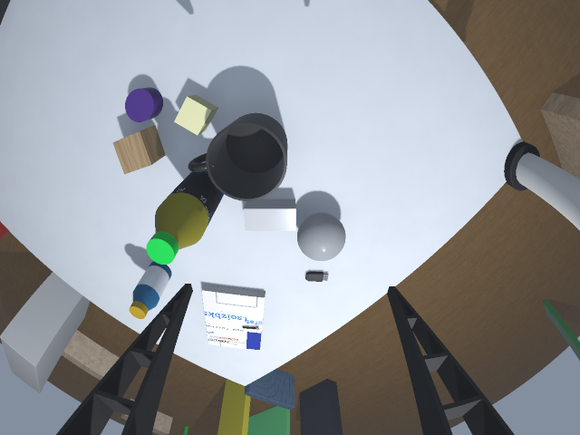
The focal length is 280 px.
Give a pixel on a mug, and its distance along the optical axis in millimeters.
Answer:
(246, 158), 383 millimeters

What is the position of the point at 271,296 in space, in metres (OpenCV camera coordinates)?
(-0.035, 0.151, 0.510)

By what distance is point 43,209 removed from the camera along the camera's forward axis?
0.421 metres

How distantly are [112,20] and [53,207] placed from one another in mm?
376

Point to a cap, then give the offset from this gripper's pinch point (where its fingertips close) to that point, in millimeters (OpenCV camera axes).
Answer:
(143,104), offset (-198, -192, 174)

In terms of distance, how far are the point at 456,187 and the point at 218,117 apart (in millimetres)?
392

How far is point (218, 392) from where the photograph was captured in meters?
1.902

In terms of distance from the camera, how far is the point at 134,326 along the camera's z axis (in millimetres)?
570

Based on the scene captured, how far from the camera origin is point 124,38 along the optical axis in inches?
11.57

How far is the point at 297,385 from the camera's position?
1813 mm

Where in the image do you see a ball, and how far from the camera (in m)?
[321,236], 0.370 m

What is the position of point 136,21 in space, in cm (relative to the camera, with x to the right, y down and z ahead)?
(-22.1, -28.2, 28.4)

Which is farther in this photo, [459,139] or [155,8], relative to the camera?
[459,139]

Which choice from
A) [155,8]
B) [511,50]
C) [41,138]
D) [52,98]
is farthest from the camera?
[511,50]

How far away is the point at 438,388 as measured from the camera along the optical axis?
2004 millimetres

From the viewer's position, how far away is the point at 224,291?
49.0 cm

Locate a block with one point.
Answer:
[270, 215]

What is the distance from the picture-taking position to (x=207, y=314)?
0.512 metres

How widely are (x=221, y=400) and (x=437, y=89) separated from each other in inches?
99.82

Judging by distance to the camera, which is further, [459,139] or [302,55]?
[459,139]

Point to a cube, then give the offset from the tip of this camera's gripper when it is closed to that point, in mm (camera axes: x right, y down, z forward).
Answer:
(196,114), offset (-119, -170, 178)

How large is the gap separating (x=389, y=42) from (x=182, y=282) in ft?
1.753

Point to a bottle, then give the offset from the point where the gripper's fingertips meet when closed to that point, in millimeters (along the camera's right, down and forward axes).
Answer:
(183,217), offset (-109, -40, 126)
